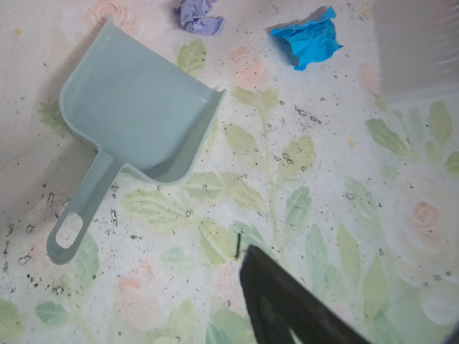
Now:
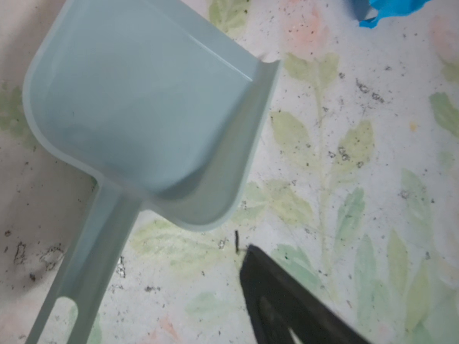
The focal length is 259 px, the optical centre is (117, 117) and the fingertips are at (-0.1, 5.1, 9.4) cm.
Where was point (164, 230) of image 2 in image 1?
[145, 197]
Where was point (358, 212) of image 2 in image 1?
[305, 205]
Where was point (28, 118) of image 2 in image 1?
[62, 113]
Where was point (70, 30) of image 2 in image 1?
[88, 70]
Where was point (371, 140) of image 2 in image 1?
[313, 151]
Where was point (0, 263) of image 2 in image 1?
[38, 204]
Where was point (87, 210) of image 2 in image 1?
[90, 165]
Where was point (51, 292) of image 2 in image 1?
[66, 209]
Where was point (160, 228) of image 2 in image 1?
[142, 196]
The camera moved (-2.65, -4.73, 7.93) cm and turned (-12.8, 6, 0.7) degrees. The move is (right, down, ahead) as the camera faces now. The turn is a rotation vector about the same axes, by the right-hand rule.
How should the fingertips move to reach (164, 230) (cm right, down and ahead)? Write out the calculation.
Match in image 1: (145, 197)
Lens distortion: small
Without the rotation = (145, 197) rotated by (12.8, -6, -0.7) degrees = (118, 136)
Disparity in y = 136 - 230 = -94 px
Pixels from centre = 136 - 117 = 19 px
Depth = (focal length * move down - pixels from centre * move ahead) / disparity = (259 * (-4.73) - 19 * 7.93) / (-94) = (-1225.07 - 150.67) / (-94) = -1375.74 / (-94) = 14.6 cm
Right of the camera: about 2.7 cm
Down from the camera: about 6.0 cm
From the fingertips = (right, down, depth) - fingertips = (2.7, 6.0, 14.6) - (-0.1, 5.1, 9.4) = (2.8, 0.9, 5.2) cm
Between the fingers? no
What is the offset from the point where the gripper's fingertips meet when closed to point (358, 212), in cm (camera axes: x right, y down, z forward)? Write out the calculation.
Match in image 1: (305, 205)
Lens distortion: small
Without the rotation = (305, 205) rotated by (12.8, -6, -0.7) degrees = (260, 139)
Disparity in x = 260 - 358 = -98 px
Pixels from centre = 260 - 117 = 143 px
Depth = (focal length * move right - pixels from centre * move ahead) / disparity = (259 * (-2.65) - 143 * 7.93) / (-98) = (-686.35 - 1133.99) / (-98) = -1820.34 / (-98) = 18.6 cm
Right of the camera: about 17.4 cm
Down from the camera: about 6.4 cm
From the fingertips = (right, down, depth) - fingertips = (17.4, 6.4, 18.6) - (-0.1, 5.1, 9.4) = (17.5, 1.3, 9.2) cm
Between the fingers? no
